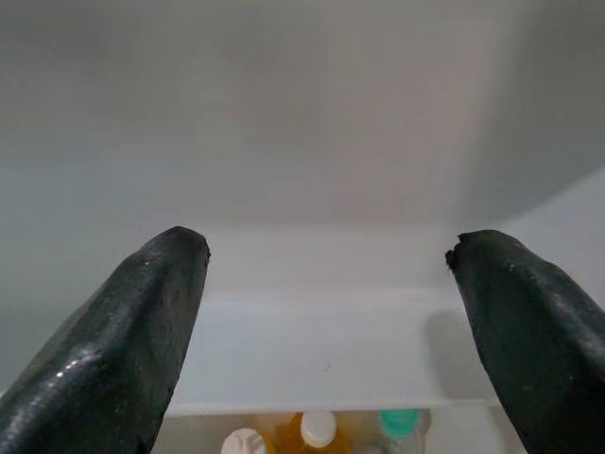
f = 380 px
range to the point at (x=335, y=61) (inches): 4.4
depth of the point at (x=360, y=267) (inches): 7.1
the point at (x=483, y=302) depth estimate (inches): 3.3
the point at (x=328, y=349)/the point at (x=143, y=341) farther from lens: point at (x=328, y=349)
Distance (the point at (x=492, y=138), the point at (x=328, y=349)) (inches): 4.6
